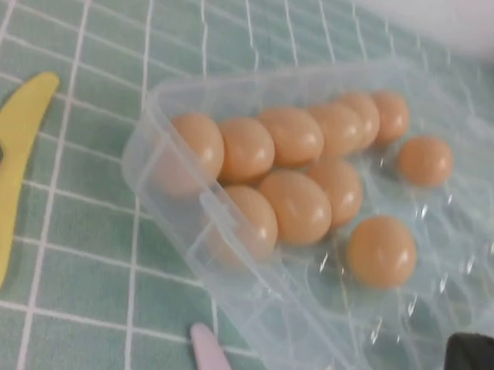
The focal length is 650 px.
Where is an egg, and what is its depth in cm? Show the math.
Location: (299, 201)
Endpoints: (283, 170), (313, 241)
Size in the image = √((313 - 283)² + (241 - 170)²) = 77 px
Physical size ≈ 4.5 cm
Depth = focal length × physical size / size in the image = 650 × 4.5 / 77 = 38.0 cm
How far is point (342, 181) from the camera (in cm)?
38.9
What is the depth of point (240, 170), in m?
0.373
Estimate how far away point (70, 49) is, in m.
0.420
